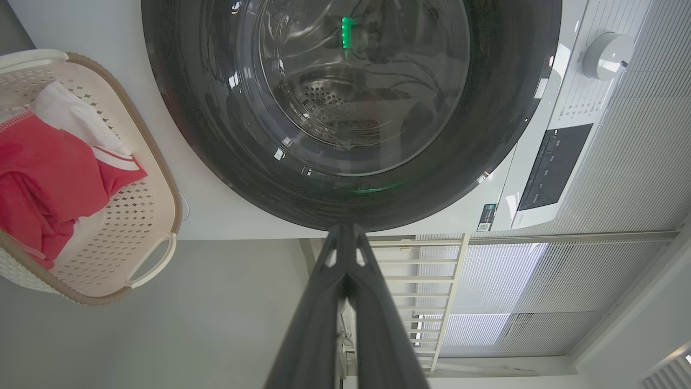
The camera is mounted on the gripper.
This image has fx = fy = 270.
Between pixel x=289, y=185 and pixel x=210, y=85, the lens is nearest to pixel x=210, y=85.
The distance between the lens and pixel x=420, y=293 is 176.7 centimeters.
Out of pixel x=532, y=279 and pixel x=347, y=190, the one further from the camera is pixel x=532, y=279.
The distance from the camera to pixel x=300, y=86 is 40.4 centimeters.
